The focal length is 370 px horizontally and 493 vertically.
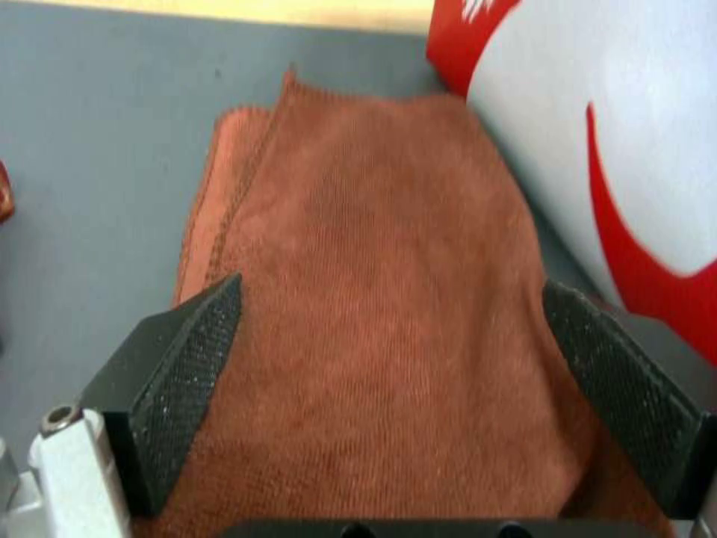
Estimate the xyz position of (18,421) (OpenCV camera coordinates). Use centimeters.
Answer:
(-10.4, 3.4, 11.0)

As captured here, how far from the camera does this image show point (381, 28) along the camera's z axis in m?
0.344

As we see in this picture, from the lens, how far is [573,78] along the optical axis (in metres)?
0.133

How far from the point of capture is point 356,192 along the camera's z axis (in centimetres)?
15.5

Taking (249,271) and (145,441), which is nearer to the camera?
(145,441)

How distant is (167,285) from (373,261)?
8.2 cm

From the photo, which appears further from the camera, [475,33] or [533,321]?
[475,33]

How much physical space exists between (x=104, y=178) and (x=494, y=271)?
0.188m

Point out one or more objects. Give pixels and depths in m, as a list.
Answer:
- towel (373,299): 0.130 m

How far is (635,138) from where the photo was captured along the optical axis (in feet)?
0.376

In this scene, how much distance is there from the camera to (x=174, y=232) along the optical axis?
0.532 feet

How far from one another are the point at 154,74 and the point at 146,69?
12 mm

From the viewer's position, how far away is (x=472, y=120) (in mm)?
191

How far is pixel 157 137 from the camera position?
20.6 cm

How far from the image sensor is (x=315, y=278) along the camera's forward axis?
0.433ft

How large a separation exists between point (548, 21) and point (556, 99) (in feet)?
0.073

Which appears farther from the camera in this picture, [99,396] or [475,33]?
[475,33]

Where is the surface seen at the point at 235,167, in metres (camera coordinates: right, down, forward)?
(-0.057, -0.036, 0.167)
